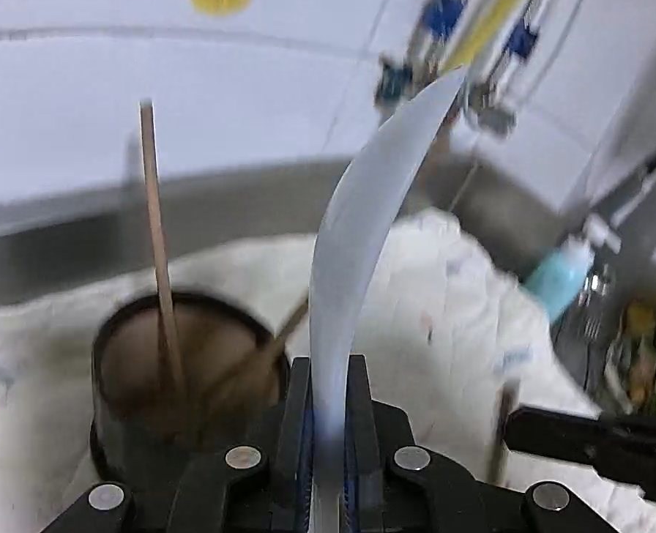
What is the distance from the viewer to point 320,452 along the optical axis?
0.10 m

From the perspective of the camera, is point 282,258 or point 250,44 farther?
point 282,258

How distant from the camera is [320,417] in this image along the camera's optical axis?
10.0 cm

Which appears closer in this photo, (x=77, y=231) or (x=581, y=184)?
(x=77, y=231)

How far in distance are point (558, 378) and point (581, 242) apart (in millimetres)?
178

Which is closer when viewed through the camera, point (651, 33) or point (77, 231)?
point (77, 231)

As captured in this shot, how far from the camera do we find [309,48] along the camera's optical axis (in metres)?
0.32

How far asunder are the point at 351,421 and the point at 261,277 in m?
0.31

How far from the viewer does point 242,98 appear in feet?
1.04

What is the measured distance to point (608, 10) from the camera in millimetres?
430

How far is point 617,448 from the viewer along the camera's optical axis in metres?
0.13

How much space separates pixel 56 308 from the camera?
0.28m

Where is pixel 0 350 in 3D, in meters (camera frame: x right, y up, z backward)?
(-0.230, -0.061, -0.252)

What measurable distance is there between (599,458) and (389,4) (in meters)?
0.36

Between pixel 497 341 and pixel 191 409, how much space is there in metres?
0.37

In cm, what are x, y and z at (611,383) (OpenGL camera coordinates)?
(39.3, -16.6, -52.3)

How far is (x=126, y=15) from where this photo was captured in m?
0.21

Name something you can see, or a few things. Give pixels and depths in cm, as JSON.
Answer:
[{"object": "translucent white rice spoon", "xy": [369, 219], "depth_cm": 10.3}, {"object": "dark round holder", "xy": [186, 380], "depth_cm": 23.7}]
